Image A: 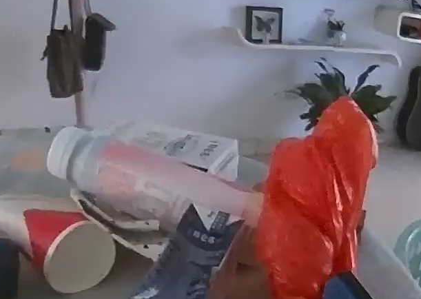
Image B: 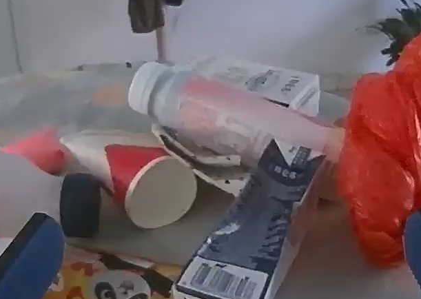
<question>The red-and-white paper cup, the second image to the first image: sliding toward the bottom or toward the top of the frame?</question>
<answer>toward the bottom</answer>
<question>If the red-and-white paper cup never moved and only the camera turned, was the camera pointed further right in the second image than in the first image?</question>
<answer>no</answer>
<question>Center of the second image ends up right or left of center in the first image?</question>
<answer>left</answer>
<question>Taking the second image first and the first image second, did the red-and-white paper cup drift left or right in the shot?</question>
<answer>left</answer>
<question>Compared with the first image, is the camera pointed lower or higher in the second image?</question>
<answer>lower</answer>
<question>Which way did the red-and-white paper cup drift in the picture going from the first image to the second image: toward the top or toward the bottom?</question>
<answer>toward the top</answer>
